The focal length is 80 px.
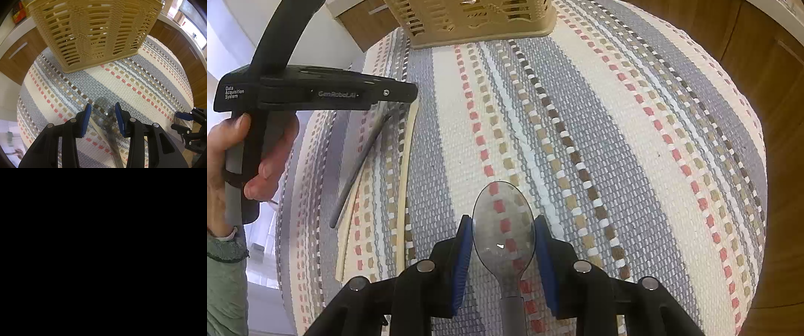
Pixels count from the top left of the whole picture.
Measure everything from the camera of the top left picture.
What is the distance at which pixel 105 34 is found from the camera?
92mm

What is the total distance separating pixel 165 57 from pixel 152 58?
0.070 m

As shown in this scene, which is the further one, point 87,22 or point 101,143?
point 101,143

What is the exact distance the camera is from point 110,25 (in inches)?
3.11

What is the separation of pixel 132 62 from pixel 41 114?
0.224 meters

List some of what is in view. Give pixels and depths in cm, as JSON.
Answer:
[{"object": "pale wooden stick", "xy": [98, 130], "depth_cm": 11.7}]

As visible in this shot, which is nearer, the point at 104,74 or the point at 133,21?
the point at 133,21

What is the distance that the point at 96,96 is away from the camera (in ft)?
0.449

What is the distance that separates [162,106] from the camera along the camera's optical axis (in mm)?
138

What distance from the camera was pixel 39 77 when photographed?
0.140m

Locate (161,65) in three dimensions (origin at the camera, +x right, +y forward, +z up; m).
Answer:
(0.163, 0.175, 0.056)

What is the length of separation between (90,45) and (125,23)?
0.060 m

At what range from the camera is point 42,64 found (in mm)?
150

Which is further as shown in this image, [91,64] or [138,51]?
[138,51]

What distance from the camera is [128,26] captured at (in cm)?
8.7

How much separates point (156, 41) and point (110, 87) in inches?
10.31

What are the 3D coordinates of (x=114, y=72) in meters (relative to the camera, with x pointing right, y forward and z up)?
(0.021, 0.155, 0.026)

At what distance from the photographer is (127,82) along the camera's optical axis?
15.0 cm
